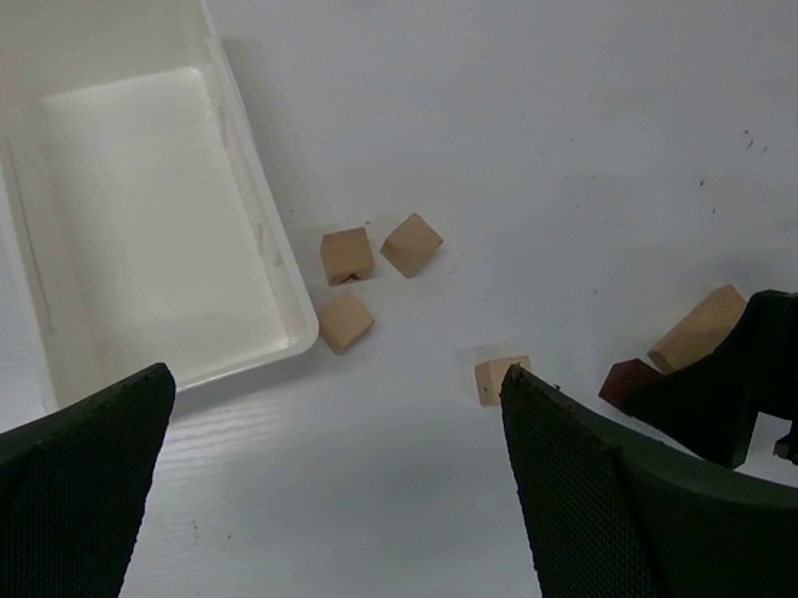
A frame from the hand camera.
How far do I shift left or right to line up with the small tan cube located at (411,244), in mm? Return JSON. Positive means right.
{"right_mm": 43}

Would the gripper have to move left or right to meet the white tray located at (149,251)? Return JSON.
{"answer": "left"}

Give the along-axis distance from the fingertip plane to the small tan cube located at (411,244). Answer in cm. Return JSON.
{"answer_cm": 20.3}

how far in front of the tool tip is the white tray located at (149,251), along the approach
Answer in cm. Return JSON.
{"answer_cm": 19.8}

